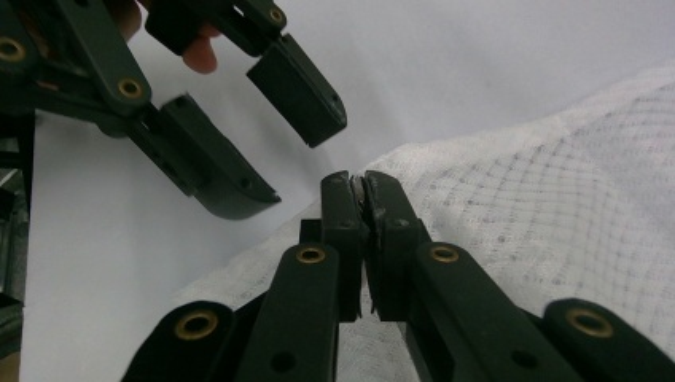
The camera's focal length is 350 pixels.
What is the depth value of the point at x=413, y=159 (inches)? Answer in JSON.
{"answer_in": 6.4}
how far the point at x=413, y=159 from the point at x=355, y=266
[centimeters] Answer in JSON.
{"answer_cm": 9.6}
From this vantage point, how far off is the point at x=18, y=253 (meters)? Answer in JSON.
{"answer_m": 1.044}
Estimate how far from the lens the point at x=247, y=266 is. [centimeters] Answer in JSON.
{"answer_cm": 15.5}
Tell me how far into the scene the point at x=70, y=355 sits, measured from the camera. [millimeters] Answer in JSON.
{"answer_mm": 154}
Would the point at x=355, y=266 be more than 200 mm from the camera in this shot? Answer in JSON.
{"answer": false}
